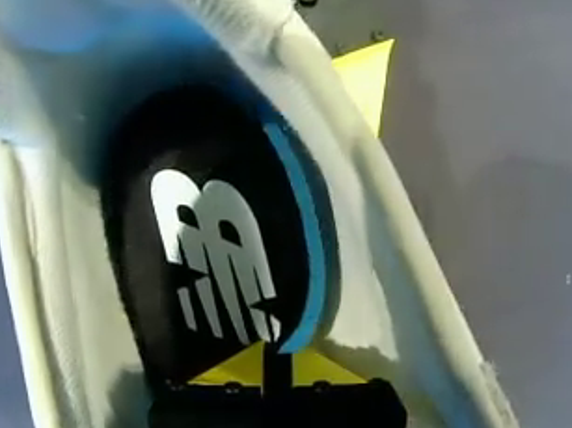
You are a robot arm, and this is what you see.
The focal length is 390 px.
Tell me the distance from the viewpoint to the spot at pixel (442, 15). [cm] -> 14.5
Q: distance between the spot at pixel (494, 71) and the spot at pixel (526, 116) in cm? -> 2.4
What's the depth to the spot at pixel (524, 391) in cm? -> 13.5
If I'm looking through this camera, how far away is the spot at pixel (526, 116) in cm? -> 14.2
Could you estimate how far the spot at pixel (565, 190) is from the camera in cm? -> 14.0
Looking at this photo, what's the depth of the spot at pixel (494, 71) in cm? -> 14.3
